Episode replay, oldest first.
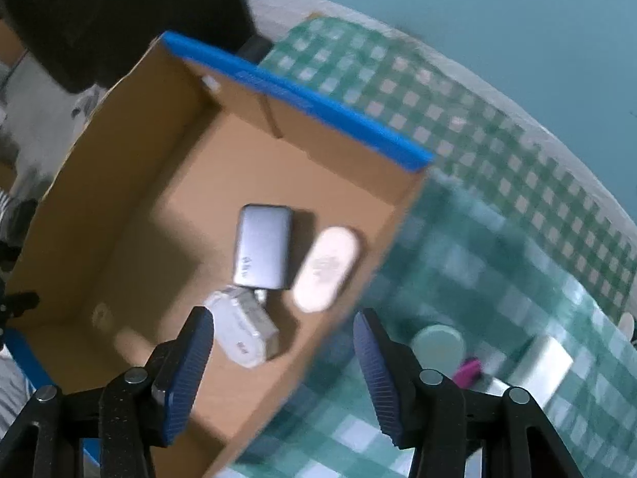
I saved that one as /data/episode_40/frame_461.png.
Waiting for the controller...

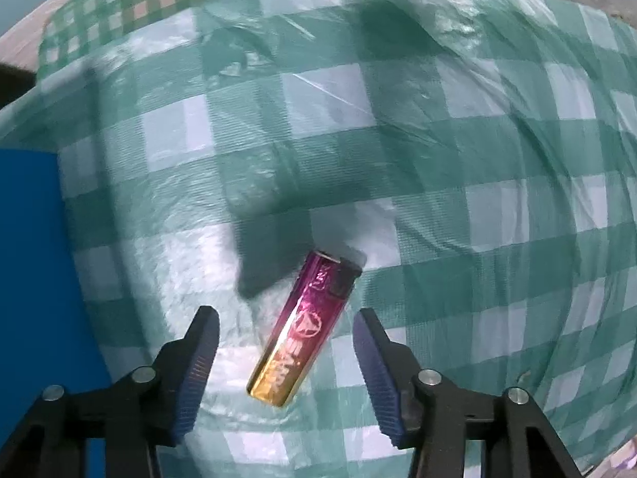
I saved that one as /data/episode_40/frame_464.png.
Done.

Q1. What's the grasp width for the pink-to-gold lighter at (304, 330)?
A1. 23 millimeters

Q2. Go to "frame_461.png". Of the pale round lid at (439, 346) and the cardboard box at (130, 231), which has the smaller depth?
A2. The pale round lid

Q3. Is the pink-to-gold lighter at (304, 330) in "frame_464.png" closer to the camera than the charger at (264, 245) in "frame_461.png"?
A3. Yes

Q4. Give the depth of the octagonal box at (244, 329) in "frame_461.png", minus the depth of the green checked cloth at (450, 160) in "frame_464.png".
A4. 112 millimeters

